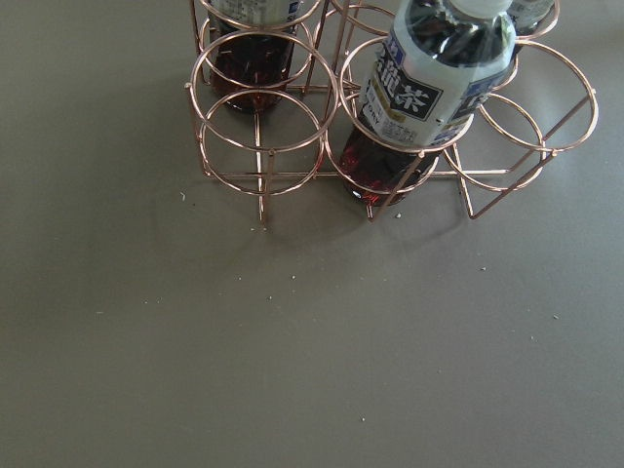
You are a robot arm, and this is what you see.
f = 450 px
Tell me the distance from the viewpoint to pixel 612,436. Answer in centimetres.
~34.1 centimetres
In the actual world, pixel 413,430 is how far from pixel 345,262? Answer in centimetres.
~13.1 centimetres
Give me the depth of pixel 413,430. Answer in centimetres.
~32.3 centimetres
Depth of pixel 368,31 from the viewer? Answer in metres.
~0.402 metres
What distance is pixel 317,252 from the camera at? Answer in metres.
~0.358 metres
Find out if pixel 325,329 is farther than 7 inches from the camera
yep
